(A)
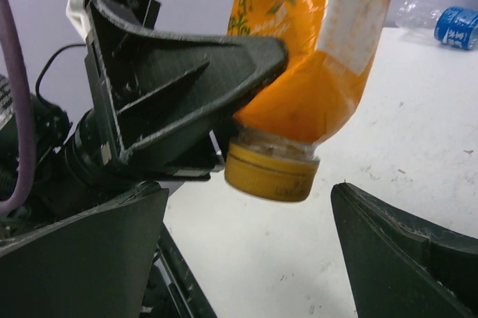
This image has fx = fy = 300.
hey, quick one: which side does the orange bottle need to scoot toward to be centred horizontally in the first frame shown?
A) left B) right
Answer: A) left
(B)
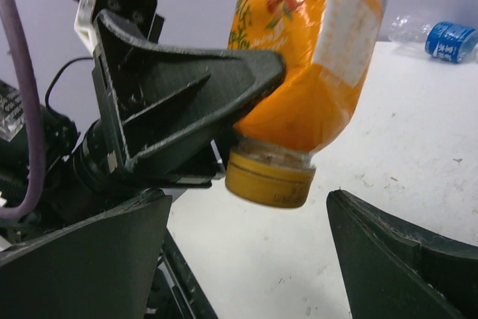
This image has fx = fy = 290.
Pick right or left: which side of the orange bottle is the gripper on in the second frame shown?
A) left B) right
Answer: A) left
